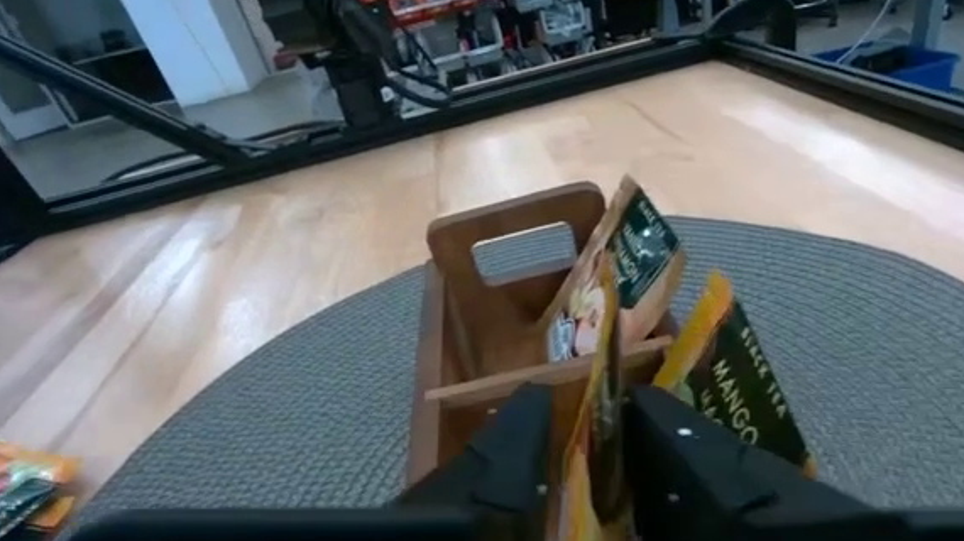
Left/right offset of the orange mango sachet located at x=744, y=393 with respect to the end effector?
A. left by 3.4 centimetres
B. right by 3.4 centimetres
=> B. right by 3.4 centimetres
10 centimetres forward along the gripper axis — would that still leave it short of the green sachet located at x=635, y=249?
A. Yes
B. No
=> B. No
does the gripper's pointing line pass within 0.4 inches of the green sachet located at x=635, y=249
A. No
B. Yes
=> A. No
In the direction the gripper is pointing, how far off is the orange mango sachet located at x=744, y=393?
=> 0.7 centimetres
